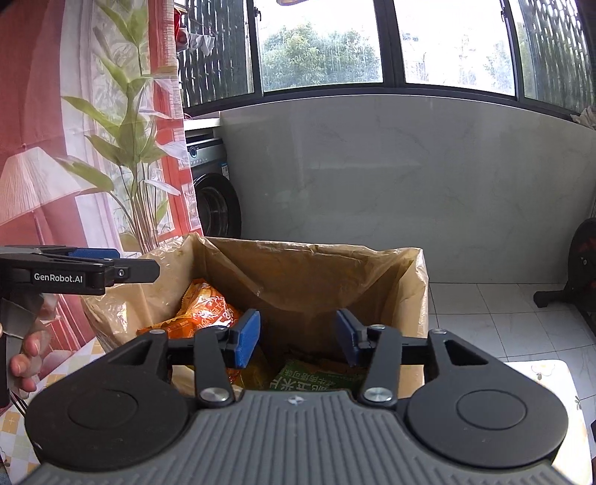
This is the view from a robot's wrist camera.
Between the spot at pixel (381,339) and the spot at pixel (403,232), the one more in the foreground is the spot at pixel (381,339).
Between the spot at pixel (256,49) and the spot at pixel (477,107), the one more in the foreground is the spot at pixel (477,107).
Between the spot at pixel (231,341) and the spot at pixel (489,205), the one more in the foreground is the spot at pixel (231,341).
